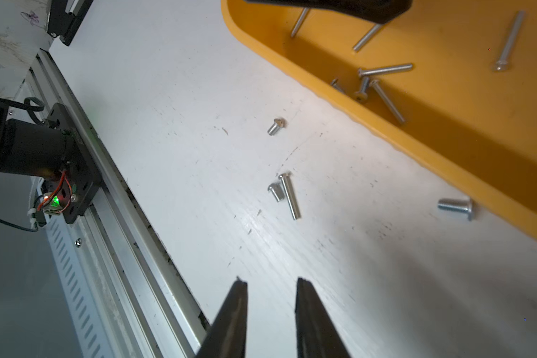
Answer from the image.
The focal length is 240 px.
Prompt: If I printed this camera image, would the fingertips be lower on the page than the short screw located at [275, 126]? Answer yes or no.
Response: Yes

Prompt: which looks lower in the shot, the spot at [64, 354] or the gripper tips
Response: The spot at [64, 354]

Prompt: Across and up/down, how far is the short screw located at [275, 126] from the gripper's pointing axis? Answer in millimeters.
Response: 7 mm right / 23 mm up

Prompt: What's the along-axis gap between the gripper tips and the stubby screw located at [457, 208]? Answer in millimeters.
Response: ~43 mm

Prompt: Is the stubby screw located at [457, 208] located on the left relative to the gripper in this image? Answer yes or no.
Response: No

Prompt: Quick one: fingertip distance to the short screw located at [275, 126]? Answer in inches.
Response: ~4.7 in

